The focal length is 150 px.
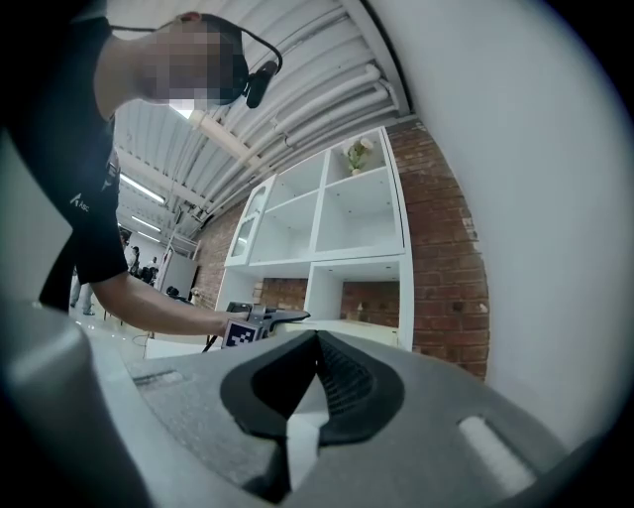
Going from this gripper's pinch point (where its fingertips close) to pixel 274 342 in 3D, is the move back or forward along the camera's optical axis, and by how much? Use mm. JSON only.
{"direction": "back", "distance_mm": 21}

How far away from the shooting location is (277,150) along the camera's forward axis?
1.469 metres

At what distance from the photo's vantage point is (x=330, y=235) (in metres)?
0.629

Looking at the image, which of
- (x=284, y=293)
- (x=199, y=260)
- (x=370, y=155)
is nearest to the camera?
(x=370, y=155)

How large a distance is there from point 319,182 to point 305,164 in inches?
6.61

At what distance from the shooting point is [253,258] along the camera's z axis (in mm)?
810

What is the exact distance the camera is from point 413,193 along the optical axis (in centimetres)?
74.3

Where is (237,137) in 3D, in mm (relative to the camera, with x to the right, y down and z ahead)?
(-1158, -1679, 1713)

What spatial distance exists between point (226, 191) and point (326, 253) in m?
2.561

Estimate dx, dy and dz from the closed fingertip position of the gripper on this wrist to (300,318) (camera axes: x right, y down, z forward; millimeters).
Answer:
(-30, 98, 219)

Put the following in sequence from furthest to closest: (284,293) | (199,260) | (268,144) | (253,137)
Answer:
1. (199,260)
2. (253,137)
3. (268,144)
4. (284,293)

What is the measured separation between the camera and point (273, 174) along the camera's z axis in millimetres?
1884

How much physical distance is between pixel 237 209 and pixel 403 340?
280.6 centimetres

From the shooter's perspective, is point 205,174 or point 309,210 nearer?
point 309,210

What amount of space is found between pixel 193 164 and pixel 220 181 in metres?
1.027

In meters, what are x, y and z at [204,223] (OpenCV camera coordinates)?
(-3.205, -0.833, 3.664)

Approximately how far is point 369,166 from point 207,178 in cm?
329.2

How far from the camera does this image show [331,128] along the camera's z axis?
3.978 ft

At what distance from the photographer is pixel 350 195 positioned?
0.663 metres

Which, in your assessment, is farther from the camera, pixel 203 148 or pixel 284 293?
pixel 203 148

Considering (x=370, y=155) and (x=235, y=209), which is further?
(x=235, y=209)

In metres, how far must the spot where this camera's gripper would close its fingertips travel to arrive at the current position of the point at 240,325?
0.183

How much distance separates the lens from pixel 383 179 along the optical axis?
536 mm

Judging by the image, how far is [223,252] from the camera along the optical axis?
6.665ft

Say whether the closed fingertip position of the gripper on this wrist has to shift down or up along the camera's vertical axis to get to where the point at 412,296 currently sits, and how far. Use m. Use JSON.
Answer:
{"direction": "down", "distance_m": 0.048}

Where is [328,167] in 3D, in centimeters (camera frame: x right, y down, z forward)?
(5.8, -43.1, 69.3)

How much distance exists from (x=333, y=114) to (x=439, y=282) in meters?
1.497
